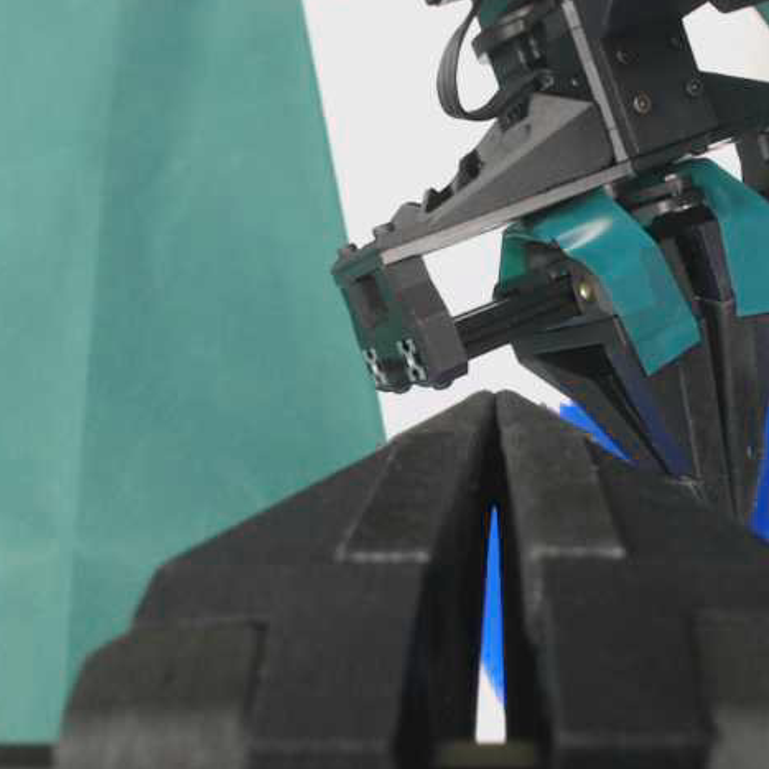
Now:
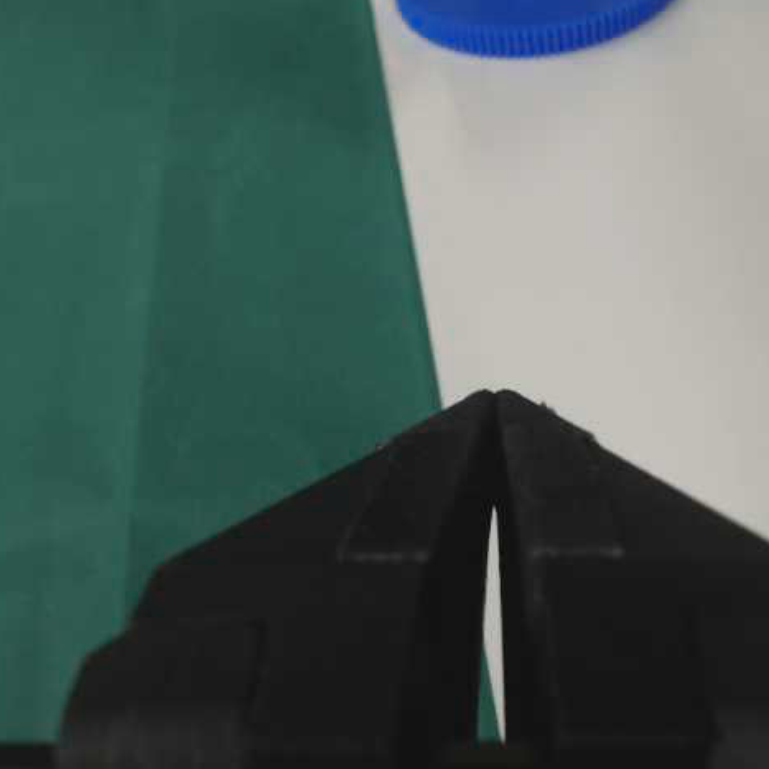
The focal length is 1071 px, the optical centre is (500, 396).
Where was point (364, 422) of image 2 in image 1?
[310, 452]
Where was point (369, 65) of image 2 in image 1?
[311, 94]
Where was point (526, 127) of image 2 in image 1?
[467, 154]
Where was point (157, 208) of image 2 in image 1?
[100, 242]
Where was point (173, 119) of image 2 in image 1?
[116, 152]
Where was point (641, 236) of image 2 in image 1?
hidden
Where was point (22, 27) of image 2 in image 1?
out of view
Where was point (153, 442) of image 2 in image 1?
[98, 477]
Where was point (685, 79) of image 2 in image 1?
hidden
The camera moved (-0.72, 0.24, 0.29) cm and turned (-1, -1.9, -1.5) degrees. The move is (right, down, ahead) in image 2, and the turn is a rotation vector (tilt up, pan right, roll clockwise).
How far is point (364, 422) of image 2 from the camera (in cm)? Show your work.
Same point in image 1: (310, 452)
Lens distortion: small
Without the rotation = (310, 452) rotated by (1, 1.9, 1.5) degrees = (345, 429)
Disparity in x = 345 − 364 = -19 px
Pixels from centre = 345 − 500 = -155 px
Depth = (focal length × move right − pixels from centre × move ahead) ÷ disparity = (1071 × (-0.72) − (-155) × 0.29) ÷ (-19) = (-771.12 − (-44.95)) ÷ (-19) = -726.17 ÷ (-19) = 38.2 cm
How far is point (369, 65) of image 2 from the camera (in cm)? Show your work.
Same point in image 1: (311, 94)
Lens distortion: small
Without the rotation = (311, 94) rotated by (1, 1.9, 1.5) degrees = (355, 71)
Disparity in x = 355 − 369 = -14 px
Pixels from centre = 355 − 500 = -145 px
Depth = (focal length × move right − pixels from centre × move ahead) ÷ disparity = (1071 × (-0.72) − (-145) × 0.29) ÷ (-14) = (-771.12 − (-42.05)) ÷ (-14) = -729.07 ÷ (-14) = 52.1 cm
